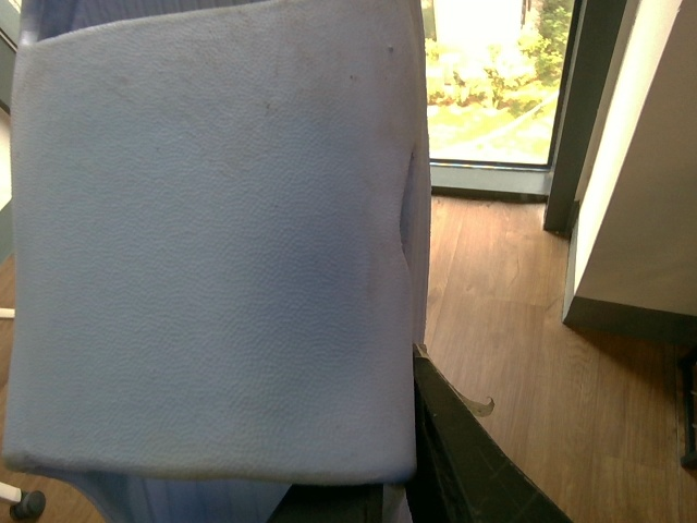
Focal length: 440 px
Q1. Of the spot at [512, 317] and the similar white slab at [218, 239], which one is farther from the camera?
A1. spot at [512, 317]

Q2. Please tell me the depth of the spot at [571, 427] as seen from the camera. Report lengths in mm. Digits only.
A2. 712

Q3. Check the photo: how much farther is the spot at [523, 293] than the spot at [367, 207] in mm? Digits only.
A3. 813

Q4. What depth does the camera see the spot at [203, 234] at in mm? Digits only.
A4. 60

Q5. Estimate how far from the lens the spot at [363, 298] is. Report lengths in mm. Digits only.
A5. 66

